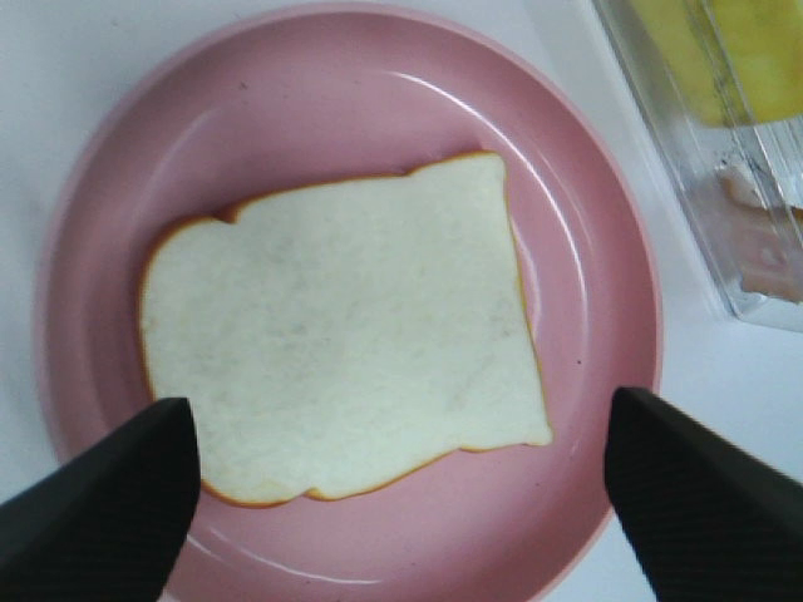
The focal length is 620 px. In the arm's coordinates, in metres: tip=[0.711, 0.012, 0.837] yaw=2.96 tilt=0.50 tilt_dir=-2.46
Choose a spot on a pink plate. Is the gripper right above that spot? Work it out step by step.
Pink plate: at (319, 93)
Going straight down, the gripper lands at: (309, 375)
Error right in the image ~ 0.006 m
Error up in the image ~ 0.095 m
Image right, in the arm's axes = (cos(yaw), sin(yaw)) = (cos(2.96), sin(2.96)) = (-0.984, 0.181)
Image up, in the arm's axes = (-sin(yaw), cos(yaw)) = (-0.181, -0.984)
Move = error right * image right + error up * image up = 0.006 * (-0.984, 0.181) + 0.095 * (-0.181, -0.984) = (-0.023, -0.092) m
Target = tip + move = (0.711, 0.012) + (-0.023, -0.092) = (0.688, -0.080) m
Length of the move = sqrt((-0.023)**2 + (-0.092)**2) = 0.095 m
Lined up (within 0.02 m)? 0.095 >= 0.02, so no
